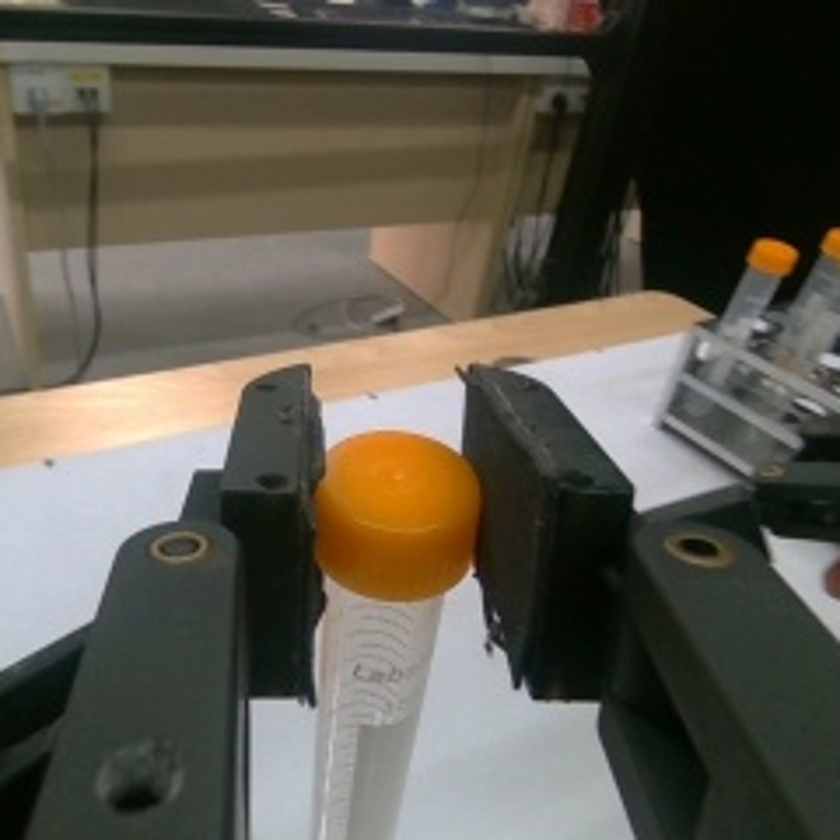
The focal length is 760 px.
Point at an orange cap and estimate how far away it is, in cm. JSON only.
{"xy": [400, 491], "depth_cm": 9.1}
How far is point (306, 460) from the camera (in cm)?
8.8
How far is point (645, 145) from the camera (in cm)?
146.1
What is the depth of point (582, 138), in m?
1.485
